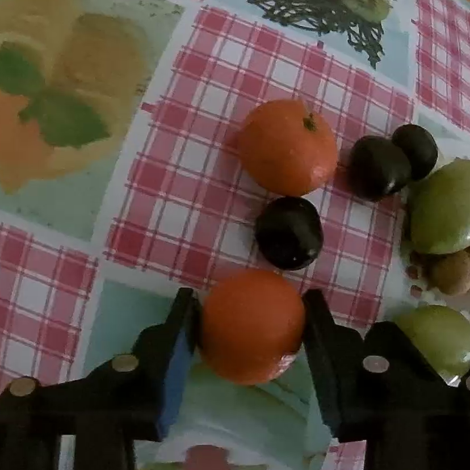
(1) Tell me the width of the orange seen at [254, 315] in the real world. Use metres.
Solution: Around 0.032 m
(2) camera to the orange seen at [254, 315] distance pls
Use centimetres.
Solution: Around 9.9 cm
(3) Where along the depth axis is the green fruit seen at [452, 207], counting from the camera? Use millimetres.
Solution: Around 132 mm
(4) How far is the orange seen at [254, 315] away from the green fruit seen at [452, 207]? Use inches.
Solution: Around 3.9 in
